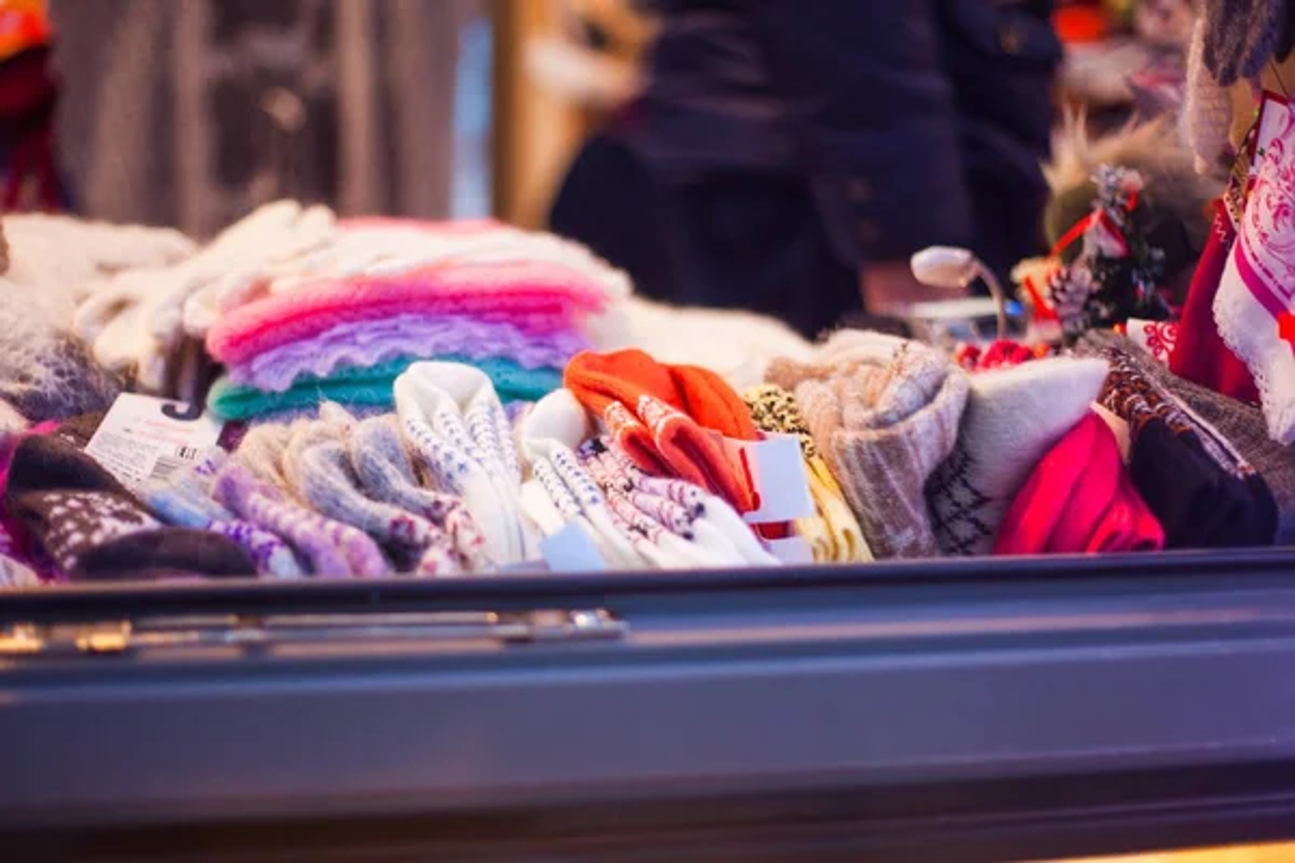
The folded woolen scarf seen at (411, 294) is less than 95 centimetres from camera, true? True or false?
False

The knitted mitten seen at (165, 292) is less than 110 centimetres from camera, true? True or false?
False

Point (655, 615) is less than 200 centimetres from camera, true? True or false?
True

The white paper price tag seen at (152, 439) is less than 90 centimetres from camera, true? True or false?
False

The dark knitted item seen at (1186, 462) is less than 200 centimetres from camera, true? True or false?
True

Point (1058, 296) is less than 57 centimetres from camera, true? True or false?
False

